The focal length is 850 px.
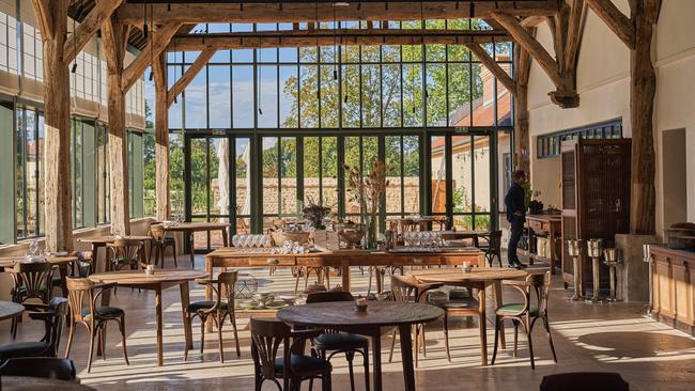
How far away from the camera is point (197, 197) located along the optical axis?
20.2 meters

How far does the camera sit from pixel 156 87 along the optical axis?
18.7 m

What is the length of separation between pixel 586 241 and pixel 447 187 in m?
8.66

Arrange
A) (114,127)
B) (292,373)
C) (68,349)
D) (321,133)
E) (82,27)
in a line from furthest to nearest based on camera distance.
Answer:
(321,133) > (114,127) > (82,27) > (68,349) > (292,373)

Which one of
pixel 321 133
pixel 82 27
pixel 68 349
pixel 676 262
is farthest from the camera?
pixel 321 133

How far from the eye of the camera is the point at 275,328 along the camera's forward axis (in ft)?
17.1

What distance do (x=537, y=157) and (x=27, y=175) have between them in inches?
418

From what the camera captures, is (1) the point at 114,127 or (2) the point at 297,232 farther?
(1) the point at 114,127

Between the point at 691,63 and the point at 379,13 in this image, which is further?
the point at 379,13

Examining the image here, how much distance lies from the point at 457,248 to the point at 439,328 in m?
0.94

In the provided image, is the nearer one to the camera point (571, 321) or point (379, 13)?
point (571, 321)

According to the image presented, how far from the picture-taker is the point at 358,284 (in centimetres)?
1387

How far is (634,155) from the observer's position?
11438 mm

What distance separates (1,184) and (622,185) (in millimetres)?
8769

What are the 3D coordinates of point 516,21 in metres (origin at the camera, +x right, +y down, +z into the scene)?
(3.00, -3.07, 15.02)

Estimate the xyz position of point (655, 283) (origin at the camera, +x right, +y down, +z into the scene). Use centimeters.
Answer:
(363, 104, 998)

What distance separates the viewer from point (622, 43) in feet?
42.5

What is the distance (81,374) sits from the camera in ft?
24.5

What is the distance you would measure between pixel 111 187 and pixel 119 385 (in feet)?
27.8

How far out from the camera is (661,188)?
11602mm

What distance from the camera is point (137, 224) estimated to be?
18.5 meters

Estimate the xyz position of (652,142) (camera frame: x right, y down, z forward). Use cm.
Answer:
(407, -71, 1132)

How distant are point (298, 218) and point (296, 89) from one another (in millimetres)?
3267
